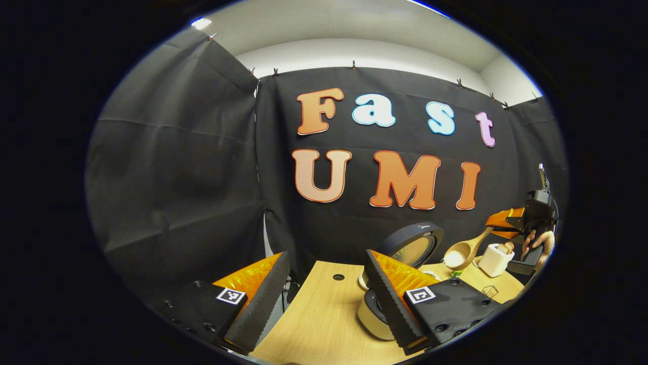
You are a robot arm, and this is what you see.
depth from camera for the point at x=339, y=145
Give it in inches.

Looks like 31.7 inches.

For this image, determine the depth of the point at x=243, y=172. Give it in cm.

It's 79.6 centimeters away.

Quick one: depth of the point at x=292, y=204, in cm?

Approximately 97.4 centimeters.

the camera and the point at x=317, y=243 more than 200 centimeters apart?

nope

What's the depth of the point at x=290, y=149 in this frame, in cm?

Estimated at 89.5 centimeters.

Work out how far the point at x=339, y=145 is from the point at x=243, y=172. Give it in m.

The distance is about 0.540 meters.

